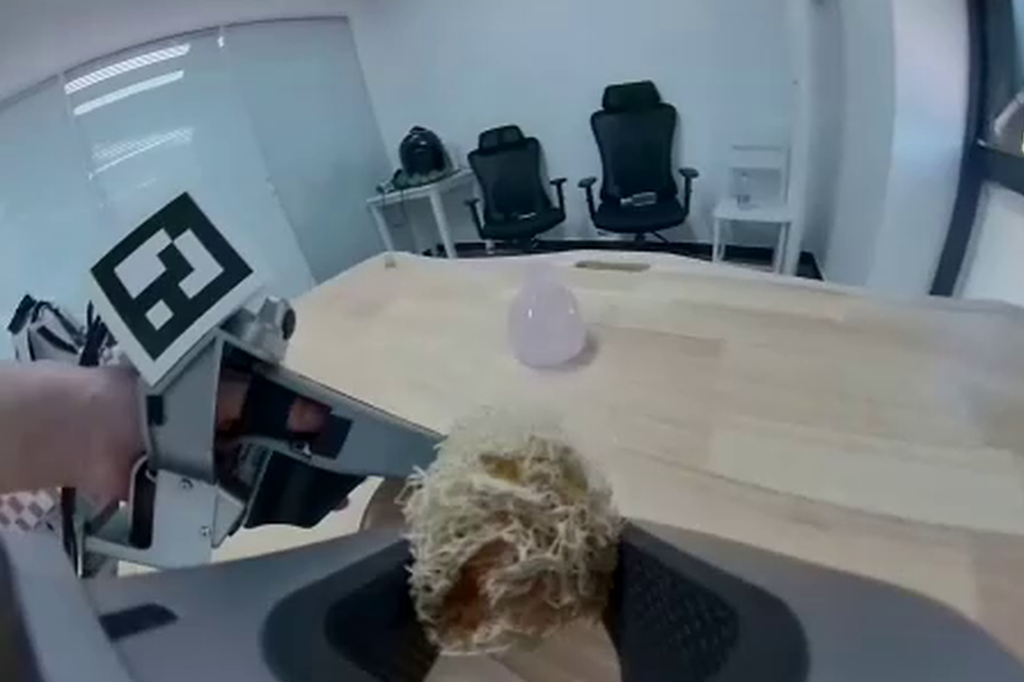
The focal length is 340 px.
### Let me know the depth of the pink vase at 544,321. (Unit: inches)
12.5 inches

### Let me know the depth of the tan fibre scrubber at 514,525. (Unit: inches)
2.6 inches

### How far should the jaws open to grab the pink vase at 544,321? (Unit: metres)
0.070 metres

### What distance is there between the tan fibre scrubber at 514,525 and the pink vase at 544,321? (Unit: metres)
0.259 metres

